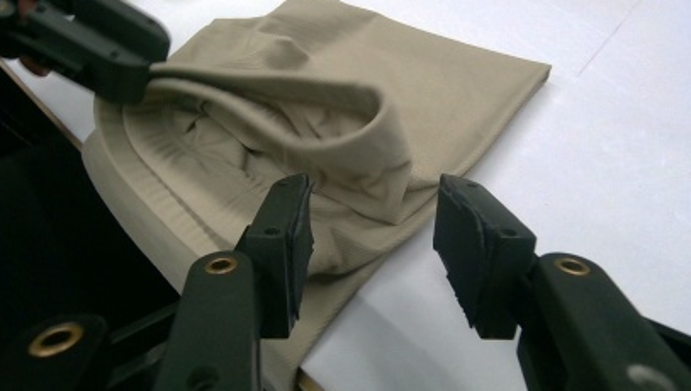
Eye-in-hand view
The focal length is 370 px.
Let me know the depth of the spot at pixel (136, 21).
roughly 15 cm
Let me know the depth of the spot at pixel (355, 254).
roughly 14 cm
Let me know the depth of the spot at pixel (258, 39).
roughly 23 cm
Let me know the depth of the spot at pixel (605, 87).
roughly 20 cm
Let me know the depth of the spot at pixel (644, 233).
roughly 15 cm
